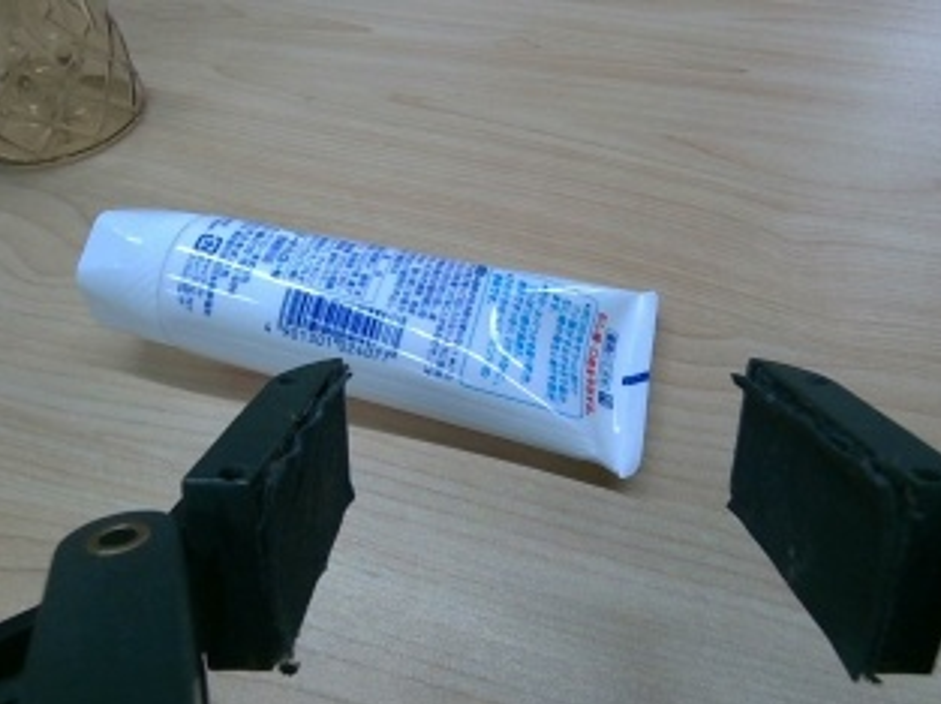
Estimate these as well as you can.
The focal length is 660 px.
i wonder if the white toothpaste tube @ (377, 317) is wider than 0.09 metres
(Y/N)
N
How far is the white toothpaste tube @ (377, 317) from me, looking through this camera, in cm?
It's about 16.5 centimetres away.
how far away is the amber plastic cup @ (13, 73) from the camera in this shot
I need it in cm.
Depth: 23.4 centimetres.
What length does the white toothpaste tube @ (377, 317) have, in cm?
It's about 15.5 centimetres long.
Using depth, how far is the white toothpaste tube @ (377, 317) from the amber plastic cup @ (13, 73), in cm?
About 18.4 centimetres apart.
